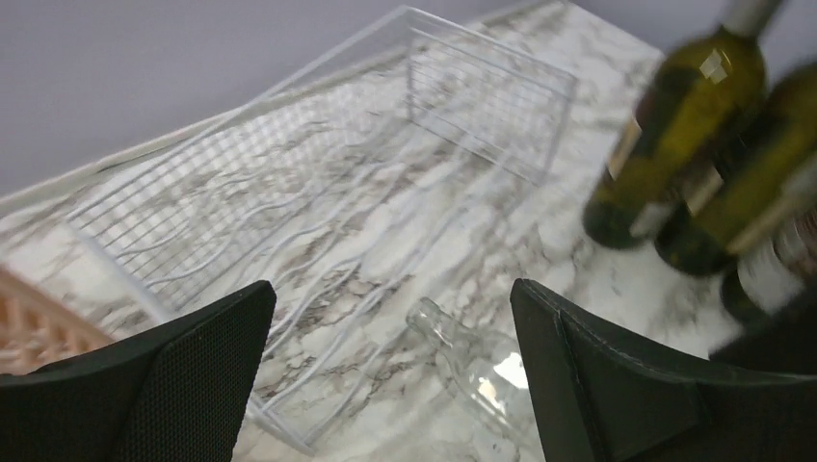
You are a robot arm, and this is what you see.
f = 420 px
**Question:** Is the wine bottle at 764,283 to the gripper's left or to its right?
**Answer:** Confirmed: right.

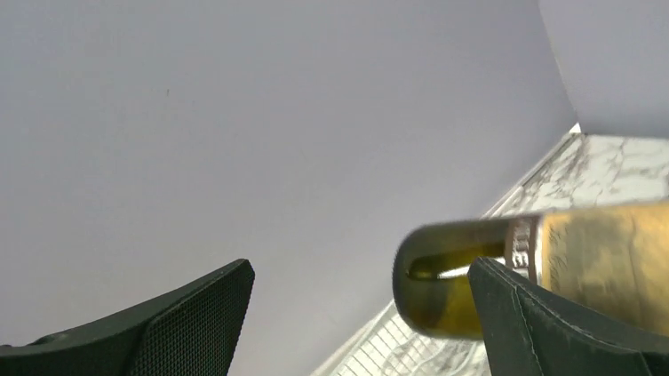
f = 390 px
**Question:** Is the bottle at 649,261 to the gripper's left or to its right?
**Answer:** Confirmed: right.

